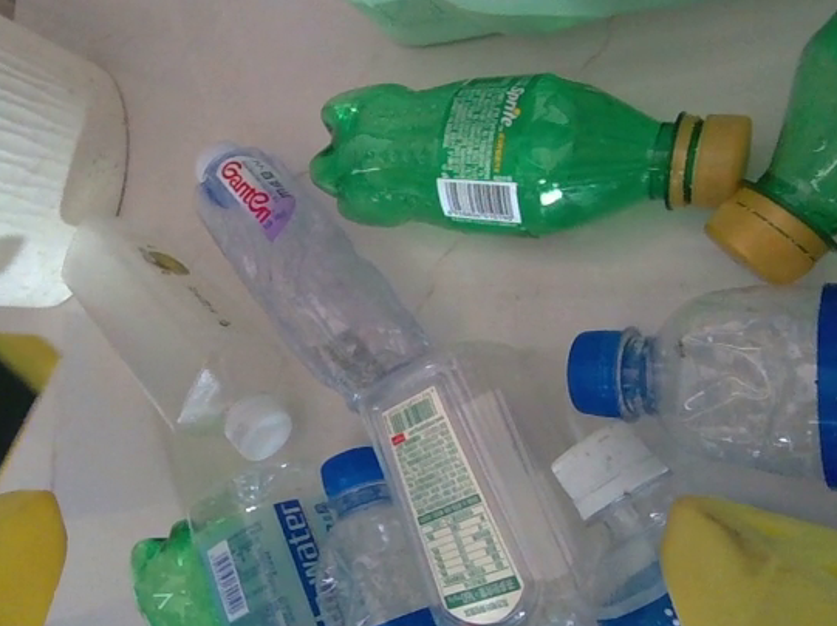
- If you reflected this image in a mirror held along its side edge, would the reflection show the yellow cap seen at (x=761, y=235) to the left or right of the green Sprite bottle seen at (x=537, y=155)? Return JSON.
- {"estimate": "left"}
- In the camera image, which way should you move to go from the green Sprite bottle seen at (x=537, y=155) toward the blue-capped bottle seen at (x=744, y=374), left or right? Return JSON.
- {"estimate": "right"}
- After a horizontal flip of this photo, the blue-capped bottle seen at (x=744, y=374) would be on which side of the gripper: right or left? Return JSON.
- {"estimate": "left"}
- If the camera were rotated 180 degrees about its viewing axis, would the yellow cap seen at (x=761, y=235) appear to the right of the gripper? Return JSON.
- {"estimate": "no"}
